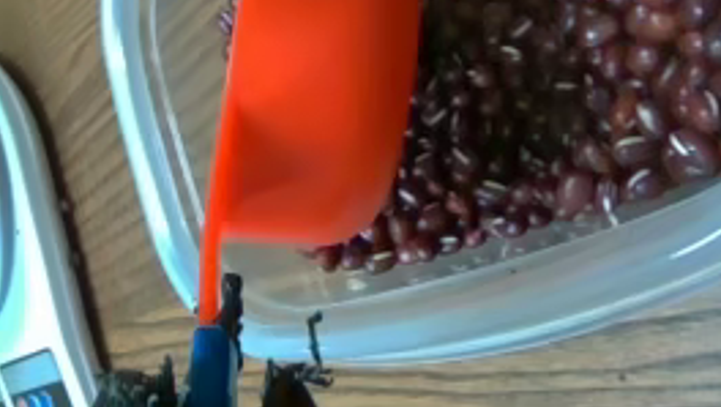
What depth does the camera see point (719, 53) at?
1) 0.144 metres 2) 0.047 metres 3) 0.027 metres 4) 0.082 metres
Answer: 1) 0.144 metres
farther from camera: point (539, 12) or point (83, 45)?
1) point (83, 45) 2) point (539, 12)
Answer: 1) point (83, 45)
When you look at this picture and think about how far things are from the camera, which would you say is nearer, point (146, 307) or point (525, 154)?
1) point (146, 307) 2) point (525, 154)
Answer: 2) point (525, 154)
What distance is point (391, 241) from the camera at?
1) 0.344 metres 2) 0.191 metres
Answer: 2) 0.191 metres
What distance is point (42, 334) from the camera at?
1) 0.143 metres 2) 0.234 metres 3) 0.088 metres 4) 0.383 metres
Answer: 4) 0.383 metres
